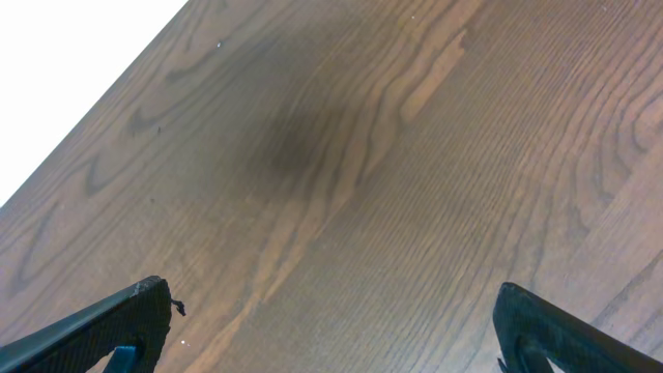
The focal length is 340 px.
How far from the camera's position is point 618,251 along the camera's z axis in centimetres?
27.0

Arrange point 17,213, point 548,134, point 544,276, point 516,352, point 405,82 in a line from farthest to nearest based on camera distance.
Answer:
point 17,213
point 405,82
point 548,134
point 544,276
point 516,352

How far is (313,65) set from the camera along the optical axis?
383 millimetres

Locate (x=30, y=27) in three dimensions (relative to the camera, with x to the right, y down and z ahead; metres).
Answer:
(-0.301, -0.159, 0.337)

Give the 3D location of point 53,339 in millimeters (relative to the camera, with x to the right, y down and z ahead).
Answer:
(-52, 29, 64)

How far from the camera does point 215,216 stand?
35.7 centimetres

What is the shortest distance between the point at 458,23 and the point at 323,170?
0.704ft

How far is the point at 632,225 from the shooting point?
0.27 metres

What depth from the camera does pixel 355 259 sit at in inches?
12.33

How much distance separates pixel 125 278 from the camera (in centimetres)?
35.9

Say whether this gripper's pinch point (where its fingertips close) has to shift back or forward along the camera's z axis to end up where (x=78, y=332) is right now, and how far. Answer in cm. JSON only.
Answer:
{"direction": "back", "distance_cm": 2.9}

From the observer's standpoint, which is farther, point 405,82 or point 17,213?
point 17,213

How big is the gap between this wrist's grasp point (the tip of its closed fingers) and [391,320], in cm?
22.1

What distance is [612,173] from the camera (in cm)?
28.6

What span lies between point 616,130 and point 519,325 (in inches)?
12.19

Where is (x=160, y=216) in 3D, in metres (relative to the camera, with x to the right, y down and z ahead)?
(-0.187, 0.034, 0.372)

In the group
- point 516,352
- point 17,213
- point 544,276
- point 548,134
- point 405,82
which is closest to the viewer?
point 516,352

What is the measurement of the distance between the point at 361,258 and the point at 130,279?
9.84 inches

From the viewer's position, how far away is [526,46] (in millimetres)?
334

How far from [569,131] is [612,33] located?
0.11 m

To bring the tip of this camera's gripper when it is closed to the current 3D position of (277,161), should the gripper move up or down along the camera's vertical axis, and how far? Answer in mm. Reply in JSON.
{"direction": "up", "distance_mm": 60}

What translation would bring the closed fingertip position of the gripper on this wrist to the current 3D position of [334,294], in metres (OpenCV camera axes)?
(0.005, 0.066, 0.214)

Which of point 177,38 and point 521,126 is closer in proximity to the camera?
point 521,126

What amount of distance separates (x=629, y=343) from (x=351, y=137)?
0.923ft

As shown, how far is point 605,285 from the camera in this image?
266 millimetres

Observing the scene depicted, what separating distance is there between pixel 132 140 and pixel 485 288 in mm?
420

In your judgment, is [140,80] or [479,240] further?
[140,80]
